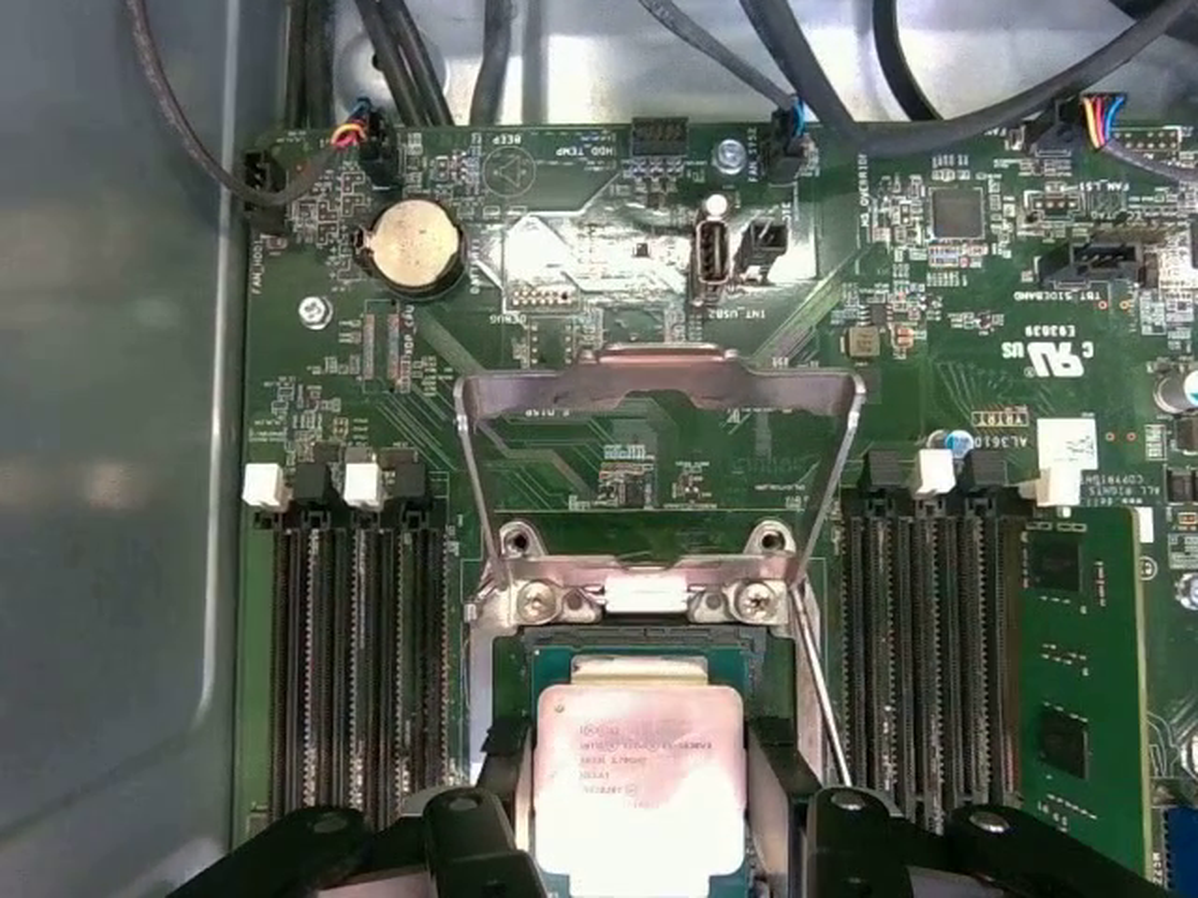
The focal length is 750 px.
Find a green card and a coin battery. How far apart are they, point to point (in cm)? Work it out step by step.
Green card: at (1077, 695), depth ≈ 13.8 cm
Coin battery: at (414, 246), depth ≈ 16.3 cm
Difference across the image ≈ 15.9 cm
Depth difference = 16.3 − 13.8 = 2.5 cm
Distance = √(difference across the image² + depth difference²) = √(15.9² + 2.5²) = 16.1 cm
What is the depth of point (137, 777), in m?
0.133
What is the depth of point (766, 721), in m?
0.154
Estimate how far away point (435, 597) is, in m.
0.162
